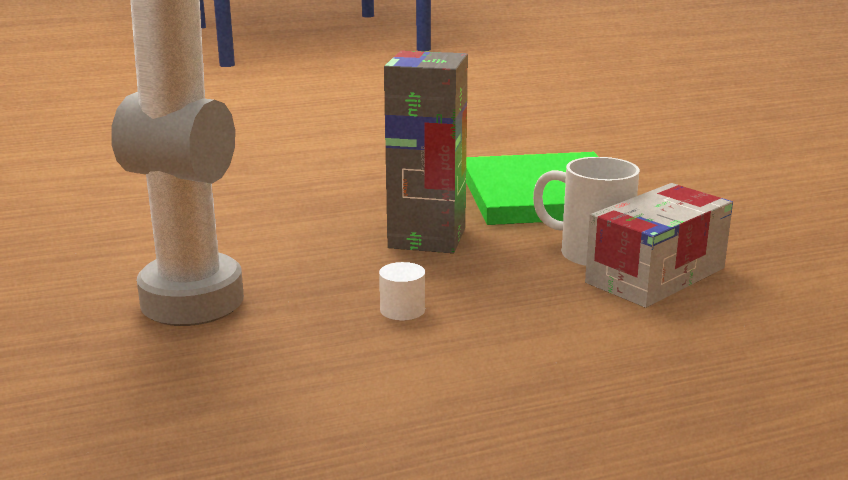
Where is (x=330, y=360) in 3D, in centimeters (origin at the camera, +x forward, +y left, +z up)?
(79.6, 7.7, -9.9)

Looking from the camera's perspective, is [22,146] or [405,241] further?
[22,146]

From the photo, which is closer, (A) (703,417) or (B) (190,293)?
(A) (703,417)

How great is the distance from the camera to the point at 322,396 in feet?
2.448

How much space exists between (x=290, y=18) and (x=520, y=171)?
1.190 metres

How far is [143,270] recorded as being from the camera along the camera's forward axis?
2.871ft

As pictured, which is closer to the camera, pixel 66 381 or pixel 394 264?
pixel 66 381

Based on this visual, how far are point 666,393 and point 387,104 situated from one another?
388 millimetres

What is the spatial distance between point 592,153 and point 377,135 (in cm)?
31.7

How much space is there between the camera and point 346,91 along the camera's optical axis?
1.594m

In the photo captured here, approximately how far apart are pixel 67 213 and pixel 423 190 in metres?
0.424

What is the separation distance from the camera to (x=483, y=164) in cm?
118.5

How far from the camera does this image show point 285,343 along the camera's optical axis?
2.698 feet

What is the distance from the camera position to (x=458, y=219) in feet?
3.287

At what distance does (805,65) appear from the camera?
1.752m

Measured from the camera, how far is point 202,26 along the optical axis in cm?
208.8

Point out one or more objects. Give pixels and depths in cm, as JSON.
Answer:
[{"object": "mug", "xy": [586, 197], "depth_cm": 93.8}, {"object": "box", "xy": [657, 243], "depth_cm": 86.0}]

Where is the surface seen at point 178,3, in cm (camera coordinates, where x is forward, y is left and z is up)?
(76.9, 19.5, 18.7)
